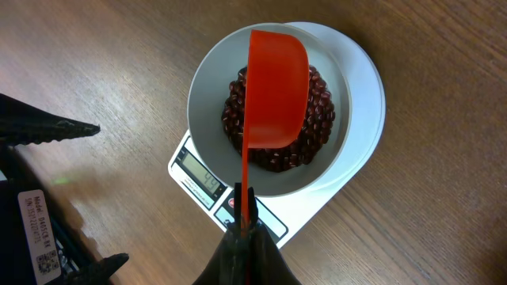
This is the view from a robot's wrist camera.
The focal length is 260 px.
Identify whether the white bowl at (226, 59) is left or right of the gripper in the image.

left

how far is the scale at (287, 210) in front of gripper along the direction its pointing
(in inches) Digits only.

5

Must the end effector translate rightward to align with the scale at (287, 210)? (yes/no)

Yes

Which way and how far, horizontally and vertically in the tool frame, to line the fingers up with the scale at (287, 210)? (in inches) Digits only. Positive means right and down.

(1, 4)

